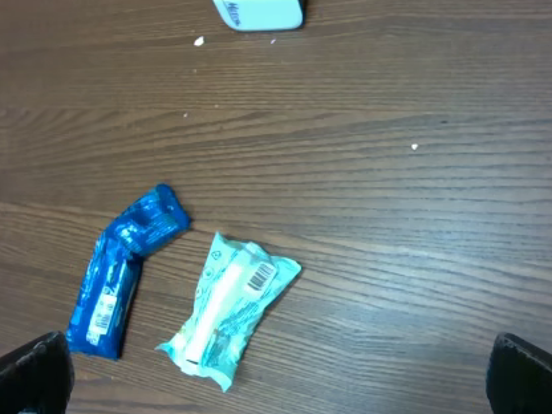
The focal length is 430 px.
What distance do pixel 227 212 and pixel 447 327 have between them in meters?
0.220

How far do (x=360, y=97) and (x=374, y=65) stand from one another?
1.36 inches

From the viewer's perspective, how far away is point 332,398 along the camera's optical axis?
0.354 m

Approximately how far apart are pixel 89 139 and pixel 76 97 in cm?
6.7

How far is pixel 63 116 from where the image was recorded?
528 mm

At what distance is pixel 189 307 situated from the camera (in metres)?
0.415

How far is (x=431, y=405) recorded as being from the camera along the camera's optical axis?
1.078ft

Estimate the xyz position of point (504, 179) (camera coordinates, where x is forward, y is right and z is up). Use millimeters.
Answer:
(346, 186, 22)

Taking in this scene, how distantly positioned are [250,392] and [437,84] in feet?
1.045

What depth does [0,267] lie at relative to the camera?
19.98 inches

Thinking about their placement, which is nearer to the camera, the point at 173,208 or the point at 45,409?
the point at 45,409

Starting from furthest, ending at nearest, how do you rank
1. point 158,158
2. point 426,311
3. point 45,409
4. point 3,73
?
point 3,73 → point 158,158 → point 426,311 → point 45,409

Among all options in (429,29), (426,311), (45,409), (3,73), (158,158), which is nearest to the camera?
(45,409)

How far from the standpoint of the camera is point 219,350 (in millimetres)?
362

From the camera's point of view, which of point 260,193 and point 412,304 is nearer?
point 412,304

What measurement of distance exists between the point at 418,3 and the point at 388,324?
0.299 meters

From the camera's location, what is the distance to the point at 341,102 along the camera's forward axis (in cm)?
40.9

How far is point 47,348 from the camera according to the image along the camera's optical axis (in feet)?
0.285

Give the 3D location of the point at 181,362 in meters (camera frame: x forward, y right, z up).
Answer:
(0.365, -0.080, -0.131)

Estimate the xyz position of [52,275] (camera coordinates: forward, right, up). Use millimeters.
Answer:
(478, -249, -76)

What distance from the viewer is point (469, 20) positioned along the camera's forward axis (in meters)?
0.385

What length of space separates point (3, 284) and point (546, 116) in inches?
22.95
